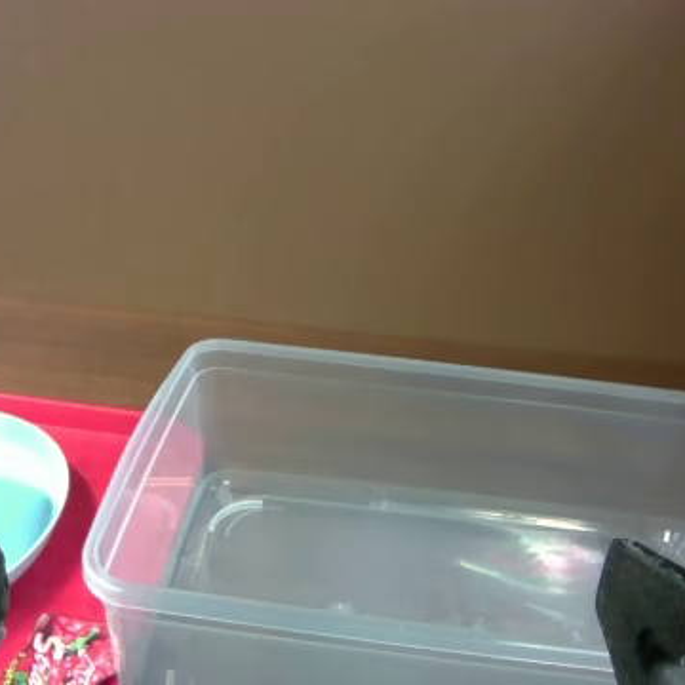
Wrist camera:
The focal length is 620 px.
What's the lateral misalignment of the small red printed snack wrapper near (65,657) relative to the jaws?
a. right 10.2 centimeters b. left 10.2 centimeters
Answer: b
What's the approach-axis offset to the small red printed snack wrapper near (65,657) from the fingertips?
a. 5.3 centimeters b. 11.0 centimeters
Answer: b
